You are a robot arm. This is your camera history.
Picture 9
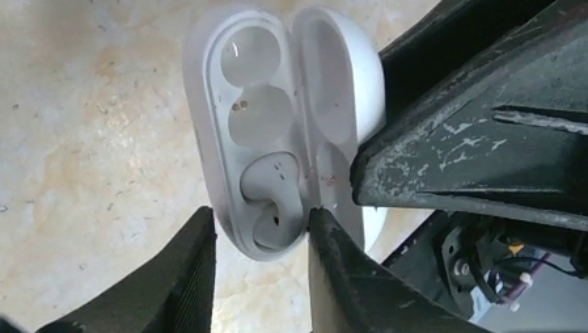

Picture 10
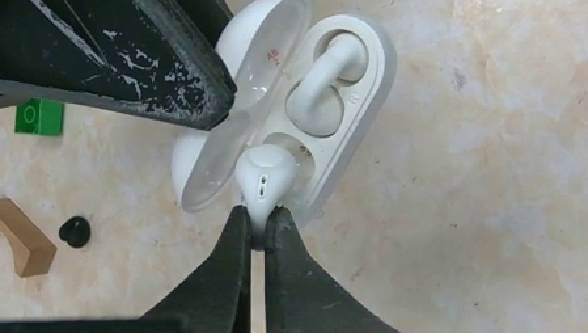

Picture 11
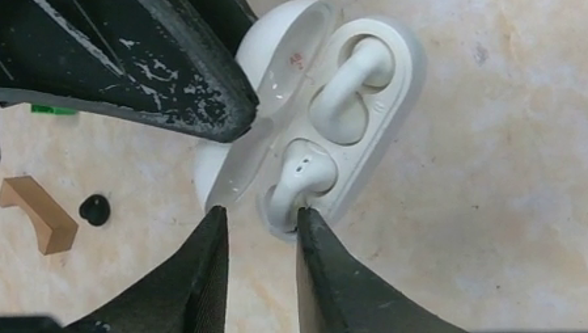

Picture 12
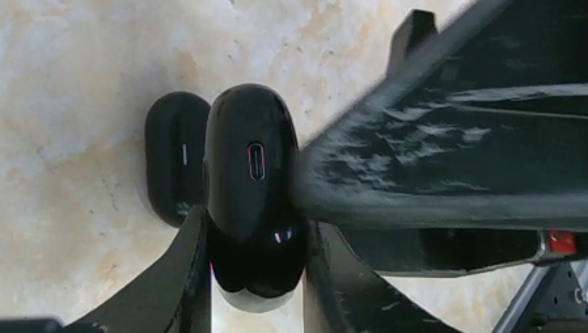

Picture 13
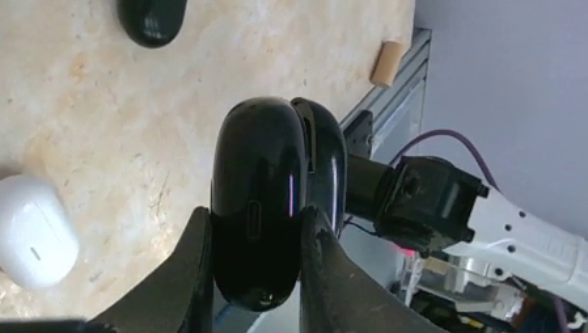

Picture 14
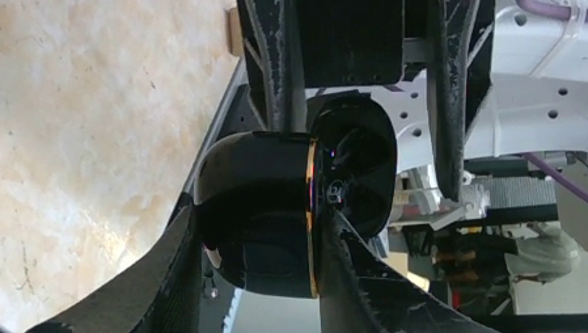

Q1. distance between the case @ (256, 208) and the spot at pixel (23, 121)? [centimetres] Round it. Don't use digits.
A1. Twenty-six centimetres

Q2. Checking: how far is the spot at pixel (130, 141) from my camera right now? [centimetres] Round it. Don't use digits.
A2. Forty-three centimetres

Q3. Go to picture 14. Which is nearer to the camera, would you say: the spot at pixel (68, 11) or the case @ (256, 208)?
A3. The case @ (256, 208)

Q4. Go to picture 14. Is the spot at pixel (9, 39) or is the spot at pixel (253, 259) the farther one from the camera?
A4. The spot at pixel (9, 39)

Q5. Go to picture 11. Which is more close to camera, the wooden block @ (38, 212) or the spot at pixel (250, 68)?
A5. The spot at pixel (250, 68)

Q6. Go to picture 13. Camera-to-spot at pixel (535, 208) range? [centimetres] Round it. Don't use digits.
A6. Eighty-eight centimetres

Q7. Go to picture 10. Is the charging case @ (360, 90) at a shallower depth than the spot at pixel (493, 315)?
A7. Yes

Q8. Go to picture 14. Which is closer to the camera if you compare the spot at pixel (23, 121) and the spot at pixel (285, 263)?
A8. The spot at pixel (285, 263)

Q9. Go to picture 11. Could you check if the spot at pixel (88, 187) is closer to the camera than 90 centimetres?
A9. Yes

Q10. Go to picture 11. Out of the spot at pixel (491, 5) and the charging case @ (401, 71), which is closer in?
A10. The charging case @ (401, 71)

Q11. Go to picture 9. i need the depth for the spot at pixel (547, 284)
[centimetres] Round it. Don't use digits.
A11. Sixty centimetres

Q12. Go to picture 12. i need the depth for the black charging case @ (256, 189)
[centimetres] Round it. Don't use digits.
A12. Thirteen centimetres

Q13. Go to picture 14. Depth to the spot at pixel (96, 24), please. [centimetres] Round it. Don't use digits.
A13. Forty-one centimetres

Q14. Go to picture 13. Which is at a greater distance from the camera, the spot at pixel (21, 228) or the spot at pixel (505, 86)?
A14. The spot at pixel (505, 86)

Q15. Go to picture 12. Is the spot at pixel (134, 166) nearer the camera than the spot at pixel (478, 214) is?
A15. No

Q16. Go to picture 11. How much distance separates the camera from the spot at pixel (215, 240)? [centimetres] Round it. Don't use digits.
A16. Twelve centimetres

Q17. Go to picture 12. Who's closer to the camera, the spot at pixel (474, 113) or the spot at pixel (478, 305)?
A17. The spot at pixel (474, 113)

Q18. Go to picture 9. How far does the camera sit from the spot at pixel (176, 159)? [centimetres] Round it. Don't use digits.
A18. Twenty-seven centimetres

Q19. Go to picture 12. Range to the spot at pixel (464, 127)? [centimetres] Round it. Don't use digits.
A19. Eleven centimetres

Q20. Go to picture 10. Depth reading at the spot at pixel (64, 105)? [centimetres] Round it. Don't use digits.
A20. Forty-four centimetres

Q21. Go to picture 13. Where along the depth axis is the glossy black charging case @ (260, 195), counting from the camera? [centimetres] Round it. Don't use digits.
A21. Thirteen centimetres

